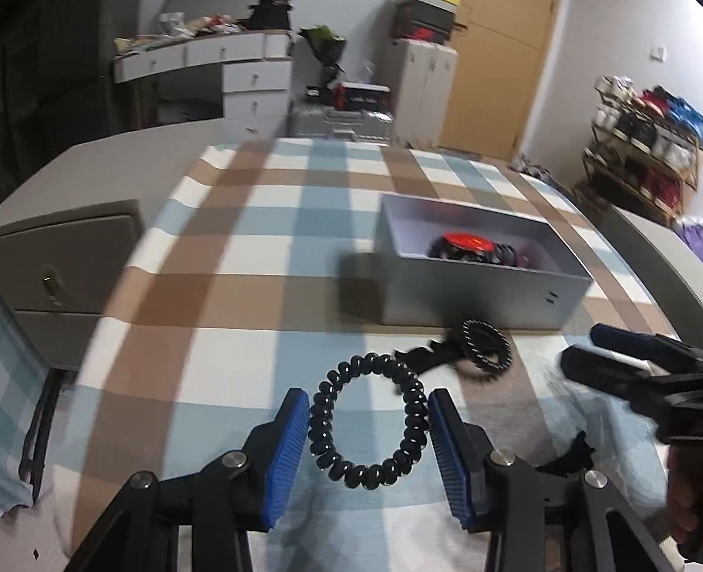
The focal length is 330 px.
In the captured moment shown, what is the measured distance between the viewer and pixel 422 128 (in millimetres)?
1597

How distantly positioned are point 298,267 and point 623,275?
1.557 feet

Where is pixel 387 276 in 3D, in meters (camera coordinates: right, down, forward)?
(0.026, -0.007, 0.235)

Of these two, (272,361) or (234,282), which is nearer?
(272,361)

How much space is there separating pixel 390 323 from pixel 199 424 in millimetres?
155

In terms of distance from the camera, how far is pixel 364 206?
0.39m

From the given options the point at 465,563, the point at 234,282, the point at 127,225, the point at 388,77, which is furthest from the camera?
the point at 388,77

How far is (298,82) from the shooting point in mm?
1703

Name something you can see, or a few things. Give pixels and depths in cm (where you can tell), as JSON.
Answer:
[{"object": "black spiral hair tie", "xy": [367, 422]}, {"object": "checked tablecloth", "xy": [261, 295], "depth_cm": 25.6}]

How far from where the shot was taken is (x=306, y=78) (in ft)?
5.56

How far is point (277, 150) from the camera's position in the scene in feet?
1.72

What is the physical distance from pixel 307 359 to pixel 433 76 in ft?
5.58

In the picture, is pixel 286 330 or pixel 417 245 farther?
pixel 417 245

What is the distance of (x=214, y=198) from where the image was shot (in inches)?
14.88

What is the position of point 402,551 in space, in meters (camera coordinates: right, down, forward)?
(0.025, 0.136, 0.125)

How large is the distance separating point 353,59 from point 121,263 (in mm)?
1998

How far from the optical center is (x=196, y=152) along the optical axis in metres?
0.42

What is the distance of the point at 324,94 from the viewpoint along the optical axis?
137.0 centimetres
